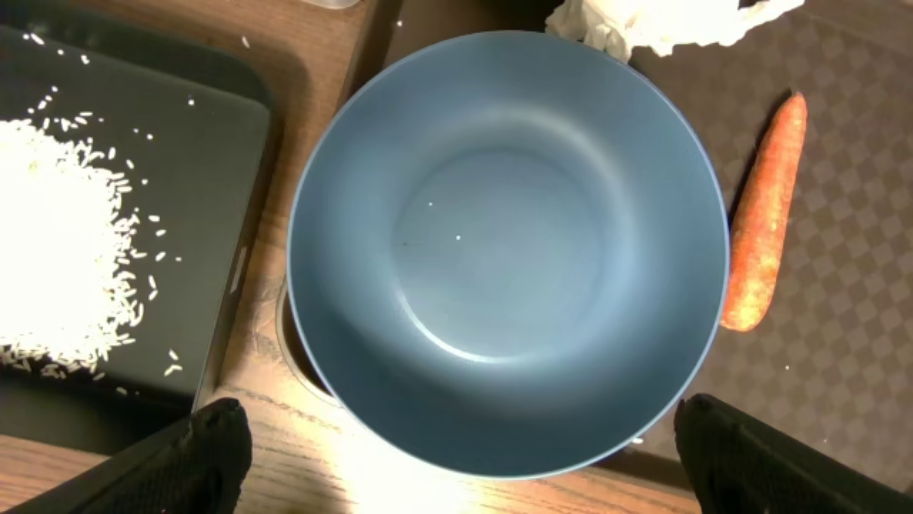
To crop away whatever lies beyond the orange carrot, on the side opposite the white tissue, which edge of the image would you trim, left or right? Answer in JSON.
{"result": "right"}
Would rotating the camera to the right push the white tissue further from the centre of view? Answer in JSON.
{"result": "no"}
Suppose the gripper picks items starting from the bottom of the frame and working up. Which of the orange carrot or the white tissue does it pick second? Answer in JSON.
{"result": "the white tissue"}
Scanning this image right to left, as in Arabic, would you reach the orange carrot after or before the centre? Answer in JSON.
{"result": "before"}
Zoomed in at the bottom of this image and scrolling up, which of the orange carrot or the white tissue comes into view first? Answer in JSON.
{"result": "the orange carrot"}
